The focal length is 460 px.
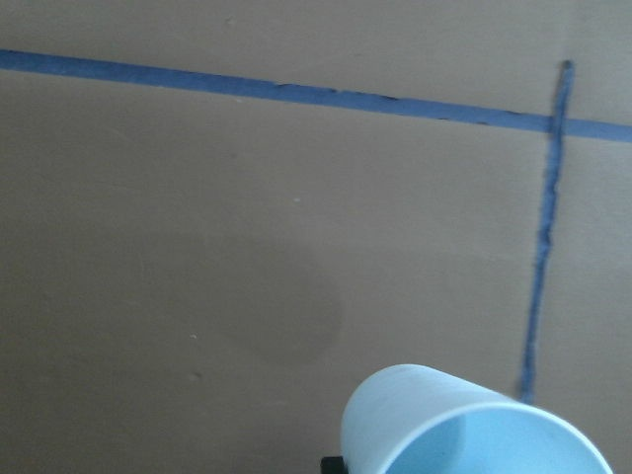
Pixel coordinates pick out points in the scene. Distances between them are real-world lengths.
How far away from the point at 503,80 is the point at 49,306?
279mm

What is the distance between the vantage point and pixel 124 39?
0.239 metres

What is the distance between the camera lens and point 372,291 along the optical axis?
261 mm

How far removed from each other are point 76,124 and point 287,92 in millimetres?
111

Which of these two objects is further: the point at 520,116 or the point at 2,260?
the point at 520,116

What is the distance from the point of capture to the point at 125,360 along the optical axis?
24.6 cm

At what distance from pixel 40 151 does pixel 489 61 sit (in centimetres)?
24.9

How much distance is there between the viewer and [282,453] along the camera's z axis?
260 mm

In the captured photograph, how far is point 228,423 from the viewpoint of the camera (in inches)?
10.04

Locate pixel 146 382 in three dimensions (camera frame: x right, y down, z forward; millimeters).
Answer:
(-92, 77, 248)

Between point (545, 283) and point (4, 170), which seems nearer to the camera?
point (4, 170)

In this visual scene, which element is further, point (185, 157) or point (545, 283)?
point (545, 283)

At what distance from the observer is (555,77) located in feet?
0.880

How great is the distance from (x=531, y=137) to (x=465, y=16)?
0.079 meters

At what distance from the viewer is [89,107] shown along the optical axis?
0.781ft

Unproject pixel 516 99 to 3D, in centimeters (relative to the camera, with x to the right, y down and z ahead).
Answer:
(11.6, -8.1, 26.6)

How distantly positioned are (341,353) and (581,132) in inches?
7.56

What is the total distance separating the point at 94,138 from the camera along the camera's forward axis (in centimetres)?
23.9

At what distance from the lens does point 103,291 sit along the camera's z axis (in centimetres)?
24.3

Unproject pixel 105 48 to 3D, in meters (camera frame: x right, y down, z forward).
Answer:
(-0.110, -0.099, 0.238)

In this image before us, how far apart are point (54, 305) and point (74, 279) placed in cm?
1.7
